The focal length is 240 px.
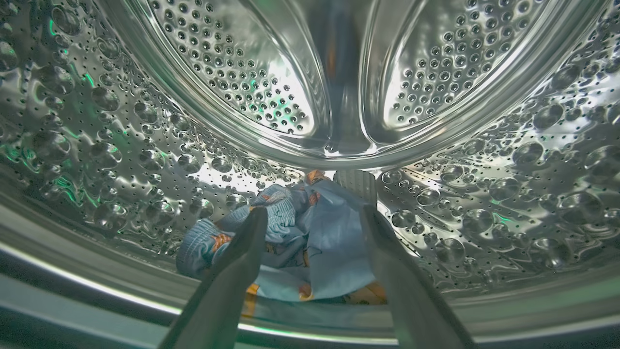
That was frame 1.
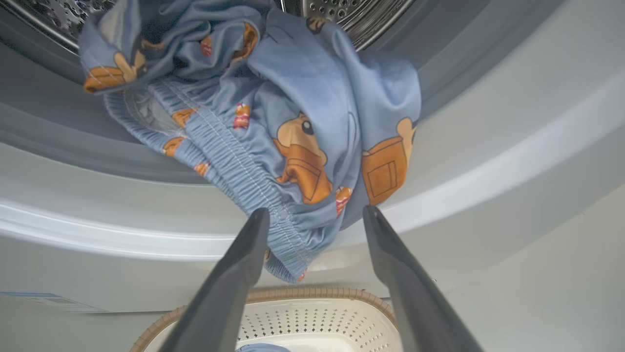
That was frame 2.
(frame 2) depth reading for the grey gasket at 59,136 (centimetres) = 13.0
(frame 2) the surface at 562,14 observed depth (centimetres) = 10.2
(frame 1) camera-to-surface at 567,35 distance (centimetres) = 19.1
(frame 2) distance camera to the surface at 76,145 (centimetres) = 13.4
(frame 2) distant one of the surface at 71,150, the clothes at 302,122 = surface at 71,150
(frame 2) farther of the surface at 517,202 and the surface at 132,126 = surface at 517,202
